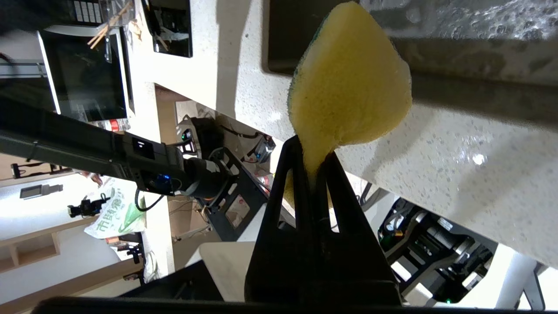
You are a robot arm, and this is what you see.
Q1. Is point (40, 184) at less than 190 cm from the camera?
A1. no

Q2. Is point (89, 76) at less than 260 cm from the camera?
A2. yes

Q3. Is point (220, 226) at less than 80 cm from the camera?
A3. yes

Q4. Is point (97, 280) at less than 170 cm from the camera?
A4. no

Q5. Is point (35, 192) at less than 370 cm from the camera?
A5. yes

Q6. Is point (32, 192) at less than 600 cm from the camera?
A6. yes

